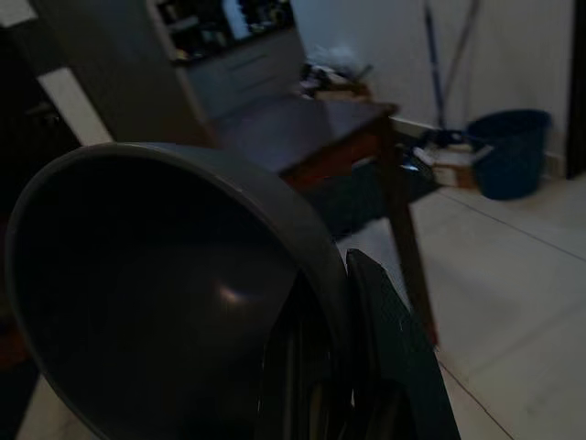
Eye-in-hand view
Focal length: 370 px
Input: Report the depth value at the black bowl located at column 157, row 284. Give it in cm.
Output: The black bowl located at column 157, row 284 sits about 13.5 centimetres away.
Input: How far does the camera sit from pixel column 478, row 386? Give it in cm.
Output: About 86.8 centimetres.
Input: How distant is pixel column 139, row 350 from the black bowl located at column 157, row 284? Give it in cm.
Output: Somewhere around 2.3 centimetres.
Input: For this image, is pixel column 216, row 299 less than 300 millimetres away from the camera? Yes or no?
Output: Yes
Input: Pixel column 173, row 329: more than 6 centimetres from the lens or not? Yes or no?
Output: Yes
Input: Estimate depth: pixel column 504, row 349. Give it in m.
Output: Maybe 0.911 metres.
